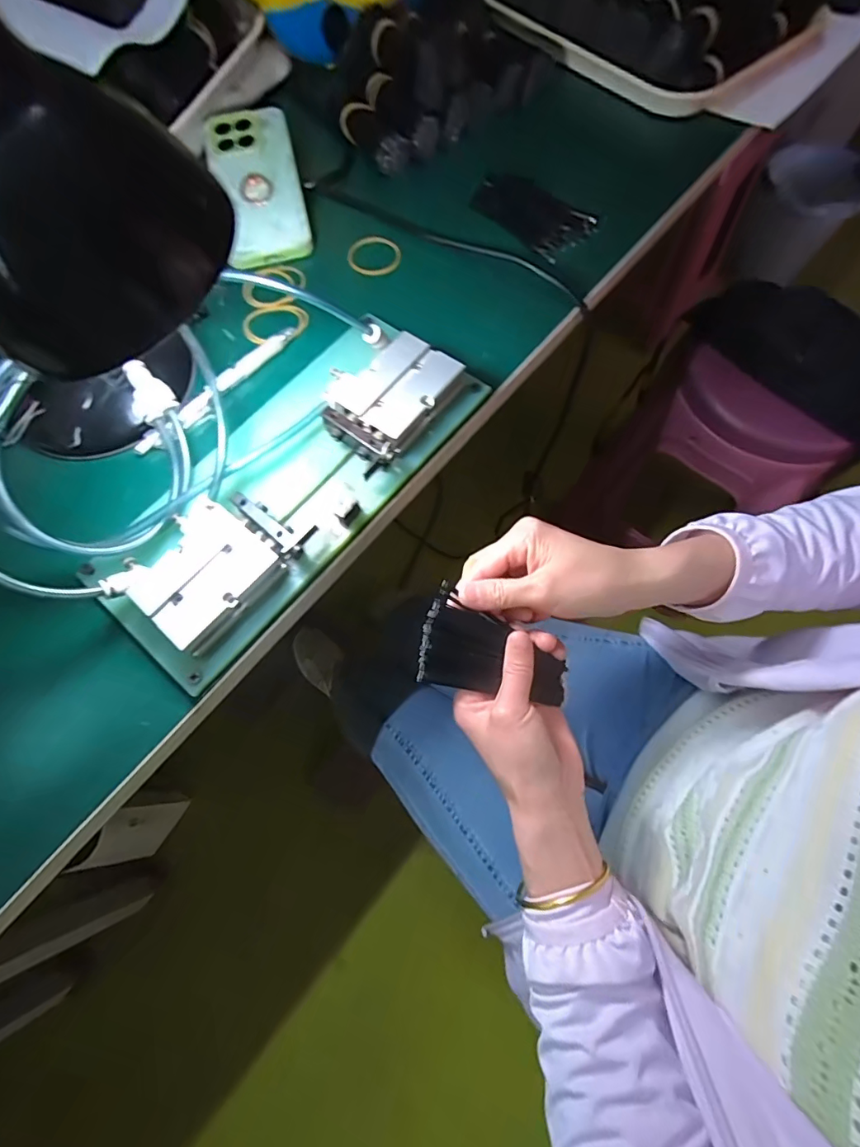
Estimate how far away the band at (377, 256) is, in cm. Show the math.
Edge pixels: (346, 257), (402, 257)
Actual size across the view ≈ 4.8 cm
Apparent size = 402 - 346 = 56 px
Focal length ≈ 480 px
Distance from the camera = focal length * actual size / apparent size = 480 * 4.8 / 56 = 41.1 cm
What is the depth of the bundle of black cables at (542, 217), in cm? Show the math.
Edge pixels: (480, 183), (584, 241)
Actual size across the view ≈ 10.1 cm
Apparent size = sqrt((584 - 480)^2 + (241 - 183)^2) = 119 px
Distance from the camera = focal length * actual size / apparent size = 480 * 10.1 / 119 = 40.7 cm
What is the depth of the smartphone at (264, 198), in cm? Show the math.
Edge pixels: (239, 110), (275, 264)
Actual size across the view ≈ 13.7 cm
Apparent size = sqrt((275 - 239)^2 + (264 - 110)^2) = 158 px
Distance from the camera = focal length * actual size / apparent size = 480 * 13.7 / 158 = 41.6 cm
